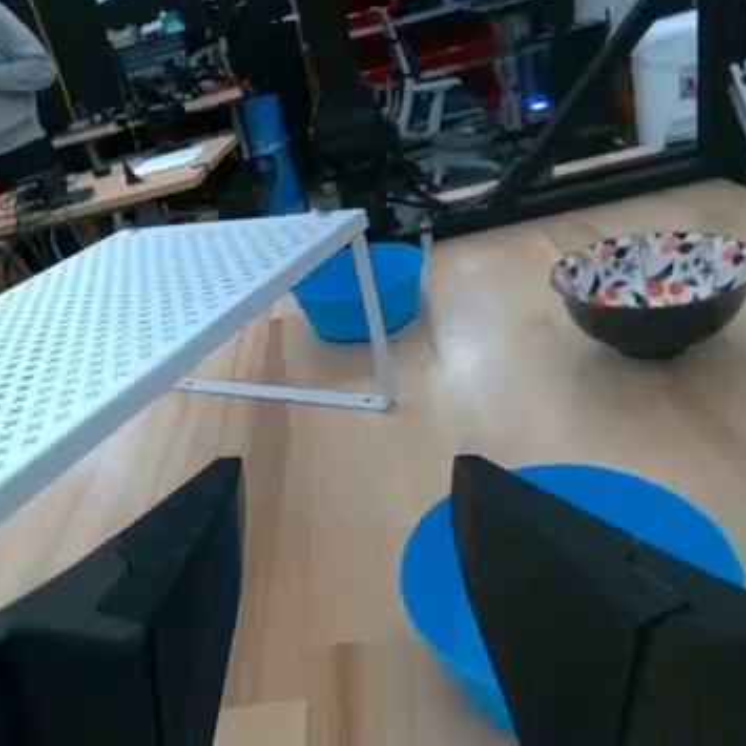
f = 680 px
Input: distance left right from fingers to the glossy blue bowl near (633, 503)? [meters] Leave out the unit. Positive means right.
Output: +0.133
Input: Lateral shift needed to align the end effector with the speckled red-and-dark patterned bowl near (652, 286)? [meters] Leave out the unit. Count right as positive.
Output: +0.239
Input: My camera shows the glossy blue bowl near (633, 503); should I move up or down in this frame to point straight at it?
Output: down
